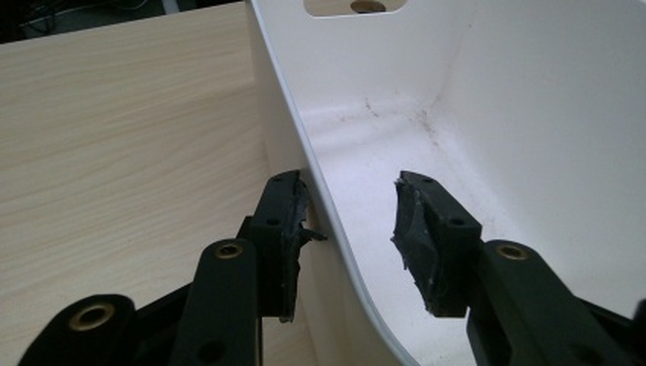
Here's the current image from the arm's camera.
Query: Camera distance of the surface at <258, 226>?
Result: 2.9 inches.
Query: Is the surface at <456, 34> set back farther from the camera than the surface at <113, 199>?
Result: Yes.
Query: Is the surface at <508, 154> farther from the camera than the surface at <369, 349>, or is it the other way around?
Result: The surface at <508, 154>.
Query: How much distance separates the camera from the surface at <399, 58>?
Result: 11.6 inches.
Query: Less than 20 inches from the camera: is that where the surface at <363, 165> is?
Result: Yes.
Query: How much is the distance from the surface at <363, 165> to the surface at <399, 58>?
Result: 4.1 inches.
